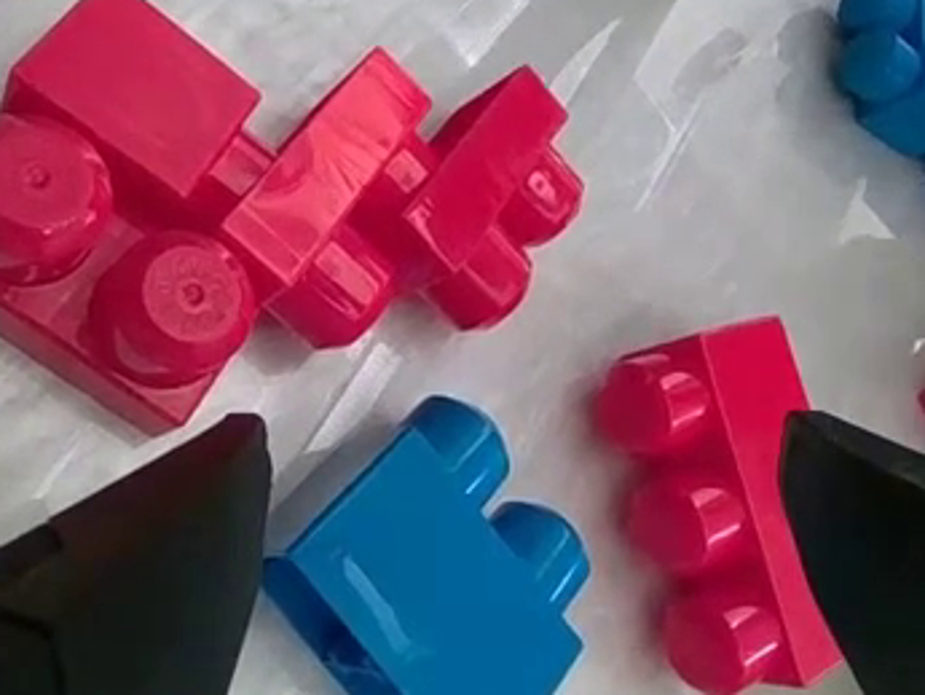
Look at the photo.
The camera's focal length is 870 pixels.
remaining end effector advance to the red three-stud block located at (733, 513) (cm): 10.0
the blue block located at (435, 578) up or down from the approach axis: down
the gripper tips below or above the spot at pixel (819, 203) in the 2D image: below
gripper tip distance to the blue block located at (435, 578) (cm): 7.3
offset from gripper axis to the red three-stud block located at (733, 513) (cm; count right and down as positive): (6.8, 7.2)
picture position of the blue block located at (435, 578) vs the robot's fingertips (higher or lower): lower
